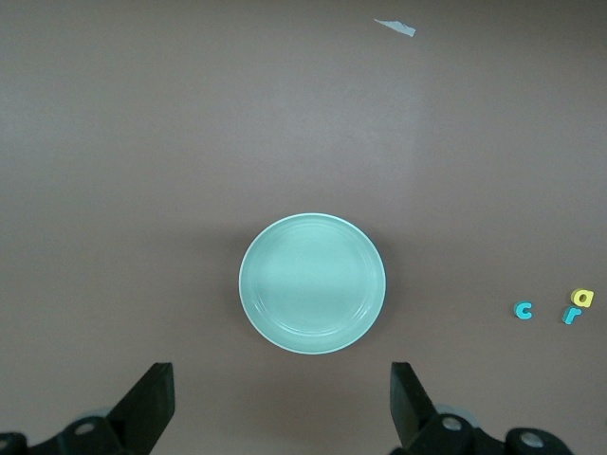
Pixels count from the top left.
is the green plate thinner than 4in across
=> no
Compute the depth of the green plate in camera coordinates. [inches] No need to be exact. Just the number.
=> 20
